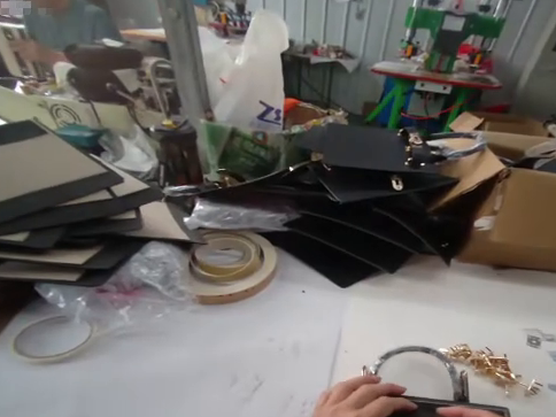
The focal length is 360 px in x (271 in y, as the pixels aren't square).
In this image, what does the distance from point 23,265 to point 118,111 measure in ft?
2.23

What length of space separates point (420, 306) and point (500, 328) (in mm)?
138

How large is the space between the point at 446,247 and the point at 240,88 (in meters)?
0.65

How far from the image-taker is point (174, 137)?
845 mm

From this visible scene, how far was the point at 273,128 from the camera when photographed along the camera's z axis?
98.5 cm

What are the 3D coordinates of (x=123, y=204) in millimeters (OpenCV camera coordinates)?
(-222, 1, 606)

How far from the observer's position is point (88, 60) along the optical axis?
1.08 m

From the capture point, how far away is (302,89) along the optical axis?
4999 millimetres

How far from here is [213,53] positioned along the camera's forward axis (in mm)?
944

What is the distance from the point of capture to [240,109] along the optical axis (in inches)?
38.17

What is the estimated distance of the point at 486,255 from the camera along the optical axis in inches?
24.47

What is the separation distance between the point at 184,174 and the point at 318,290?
50.9cm

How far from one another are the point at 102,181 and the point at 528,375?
28.36 inches

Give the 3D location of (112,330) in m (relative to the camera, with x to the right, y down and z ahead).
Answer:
(-0.218, 0.216, 0.484)

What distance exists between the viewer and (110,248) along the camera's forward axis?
57.4 centimetres

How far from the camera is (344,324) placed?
0.51m

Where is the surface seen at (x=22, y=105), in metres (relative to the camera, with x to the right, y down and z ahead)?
(-0.617, -0.310, 1.156)
